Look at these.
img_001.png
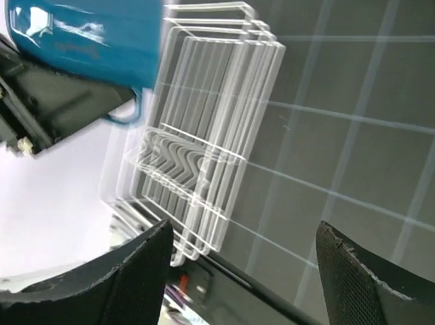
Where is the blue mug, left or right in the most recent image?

left

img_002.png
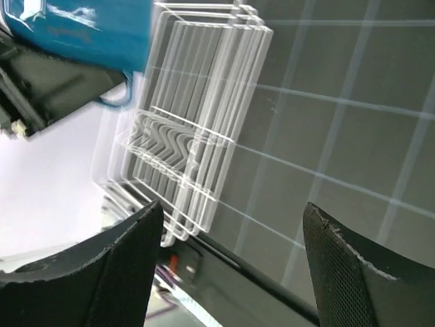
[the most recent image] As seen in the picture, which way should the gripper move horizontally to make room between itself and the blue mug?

right

